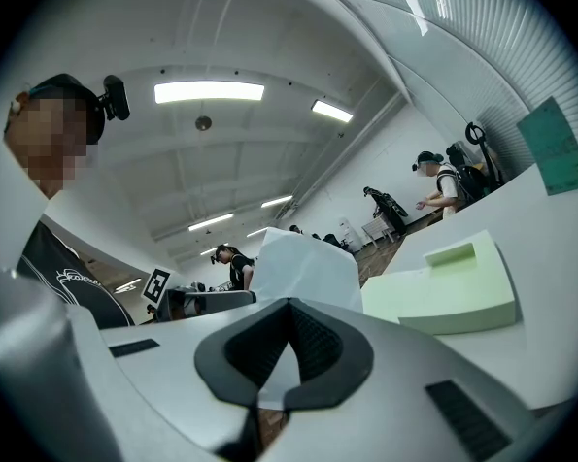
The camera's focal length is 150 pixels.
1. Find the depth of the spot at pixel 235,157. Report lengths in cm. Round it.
I'd estimate 339 cm.
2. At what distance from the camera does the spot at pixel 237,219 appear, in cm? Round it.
Somewhere near 608 cm.
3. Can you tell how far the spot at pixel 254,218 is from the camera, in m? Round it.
It's roughly 6.72 m from the lens.
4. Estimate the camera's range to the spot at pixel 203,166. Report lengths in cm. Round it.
Estimated at 310 cm.
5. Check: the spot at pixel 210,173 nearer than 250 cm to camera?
nope
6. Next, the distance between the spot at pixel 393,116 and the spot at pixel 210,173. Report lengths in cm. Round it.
503 cm
